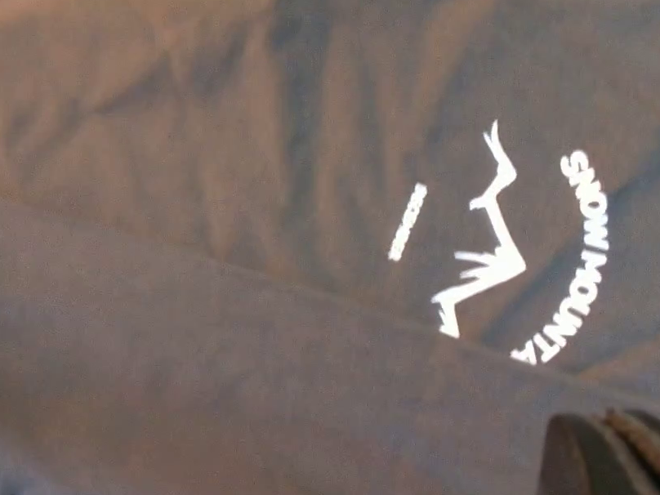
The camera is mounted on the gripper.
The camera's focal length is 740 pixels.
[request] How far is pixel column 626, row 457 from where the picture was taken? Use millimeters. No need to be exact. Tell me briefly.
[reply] 102 mm.
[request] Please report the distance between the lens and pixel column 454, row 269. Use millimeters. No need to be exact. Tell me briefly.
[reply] About 264 mm from the camera.
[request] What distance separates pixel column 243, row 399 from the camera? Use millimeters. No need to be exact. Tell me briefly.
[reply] Roughly 272 mm from the viewpoint.
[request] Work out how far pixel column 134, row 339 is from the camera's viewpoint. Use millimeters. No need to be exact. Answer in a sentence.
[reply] The camera is 277 mm from pixel column 134, row 339.
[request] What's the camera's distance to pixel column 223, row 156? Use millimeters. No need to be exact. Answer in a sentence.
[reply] The camera is 276 mm from pixel column 223, row 156.
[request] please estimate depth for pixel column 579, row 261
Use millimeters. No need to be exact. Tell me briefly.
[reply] Somewhere near 262 mm.
